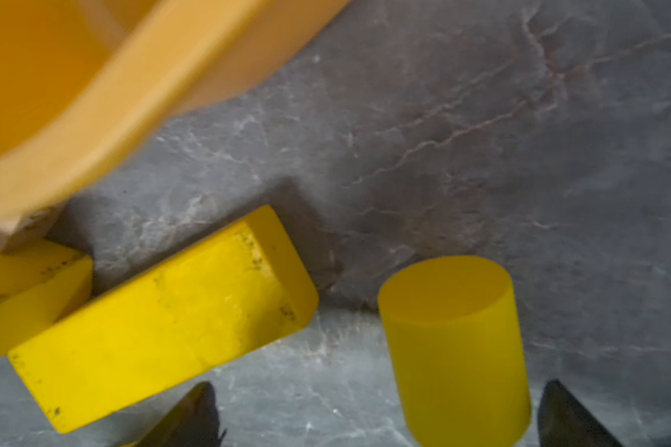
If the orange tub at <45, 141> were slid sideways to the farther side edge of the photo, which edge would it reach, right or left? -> right
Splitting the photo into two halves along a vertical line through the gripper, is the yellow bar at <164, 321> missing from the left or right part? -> right
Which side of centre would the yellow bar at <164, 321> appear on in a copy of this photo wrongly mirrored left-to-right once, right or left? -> right
